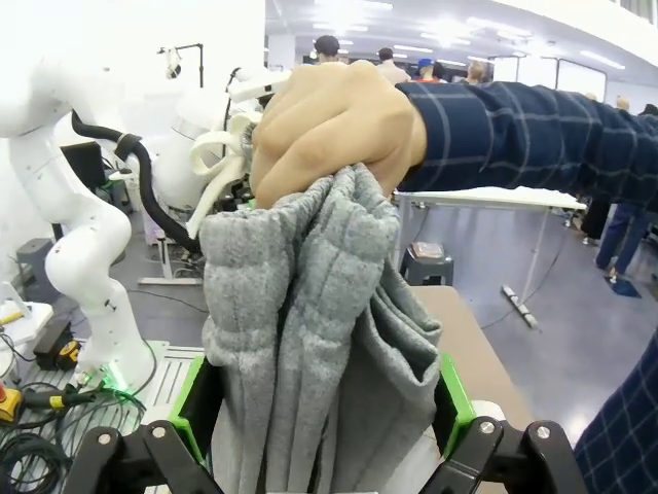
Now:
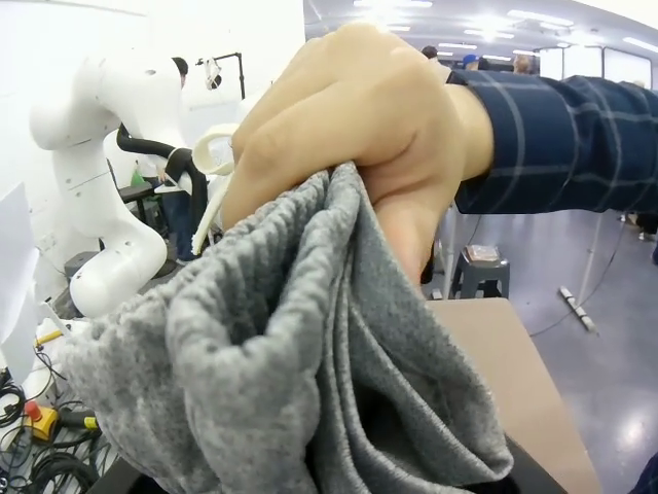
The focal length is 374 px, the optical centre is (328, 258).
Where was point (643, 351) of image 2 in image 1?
[585, 346]
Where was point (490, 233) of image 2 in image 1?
[435, 232]
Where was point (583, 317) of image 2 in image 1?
[526, 315]
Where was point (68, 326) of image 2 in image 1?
[29, 307]
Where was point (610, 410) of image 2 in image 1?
[553, 400]
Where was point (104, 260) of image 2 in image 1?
[80, 235]
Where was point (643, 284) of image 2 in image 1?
[585, 285]
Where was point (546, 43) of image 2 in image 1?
[502, 52]
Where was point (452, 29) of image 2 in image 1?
[409, 32]
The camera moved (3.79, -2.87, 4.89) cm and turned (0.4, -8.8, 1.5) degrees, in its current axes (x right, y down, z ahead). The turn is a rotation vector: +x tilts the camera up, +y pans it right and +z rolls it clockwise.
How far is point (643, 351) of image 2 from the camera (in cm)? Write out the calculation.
Match in image 1: (585, 346)
Lens distortion: too large to triangulate
Depth ≈ 159.6 cm
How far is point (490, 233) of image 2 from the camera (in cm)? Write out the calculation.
Match in image 1: (435, 232)
Lens distortion: too large to triangulate
Depth ≈ 322.3 cm
